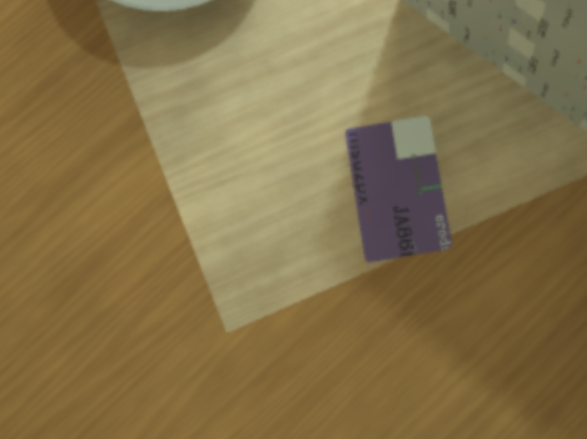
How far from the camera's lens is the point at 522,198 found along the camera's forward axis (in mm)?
682

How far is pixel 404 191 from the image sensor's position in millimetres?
691

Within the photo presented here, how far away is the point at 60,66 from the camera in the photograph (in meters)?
0.736

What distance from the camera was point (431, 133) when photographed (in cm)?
69.7

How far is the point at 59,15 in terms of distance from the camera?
2.439 ft
